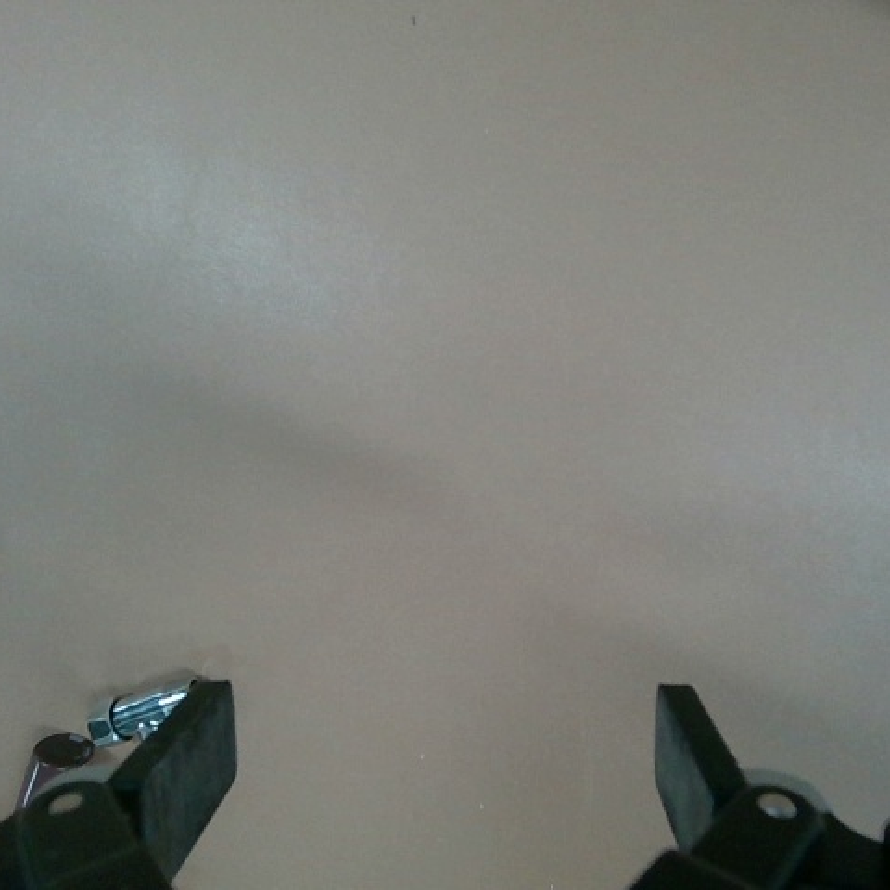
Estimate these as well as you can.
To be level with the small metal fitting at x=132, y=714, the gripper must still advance 21.0 cm.
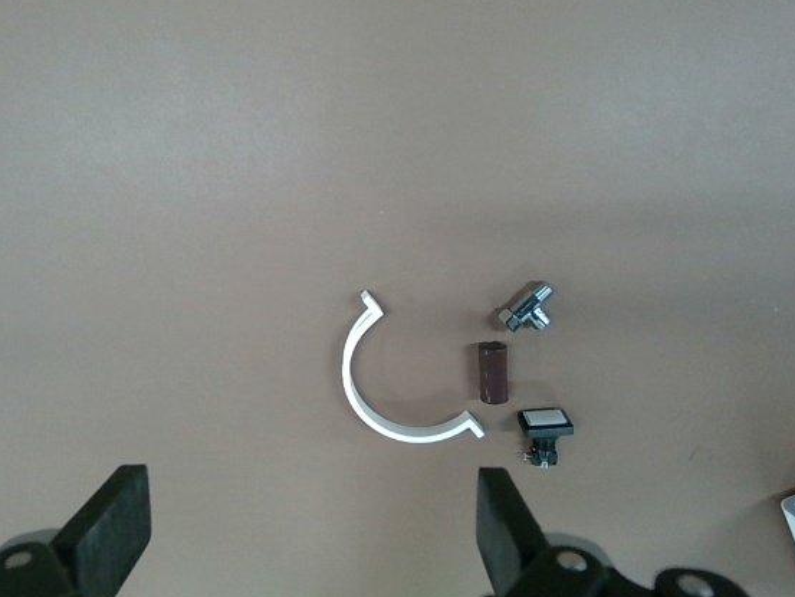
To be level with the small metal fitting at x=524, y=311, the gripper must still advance 40.6 cm.
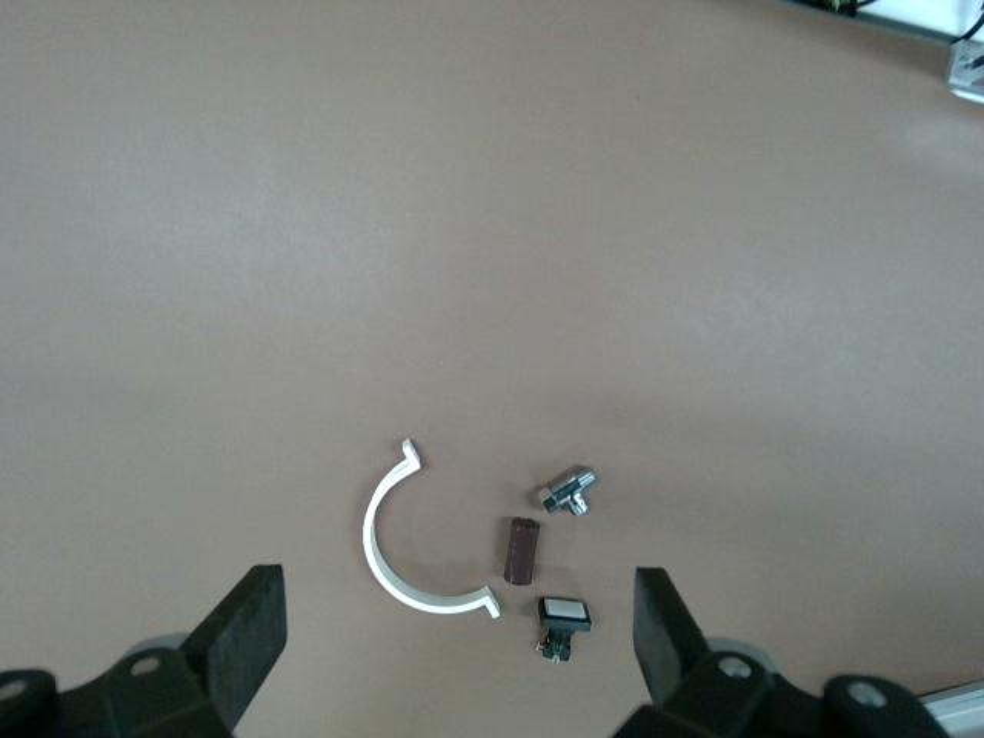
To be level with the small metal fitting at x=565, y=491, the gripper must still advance 42.1 cm.
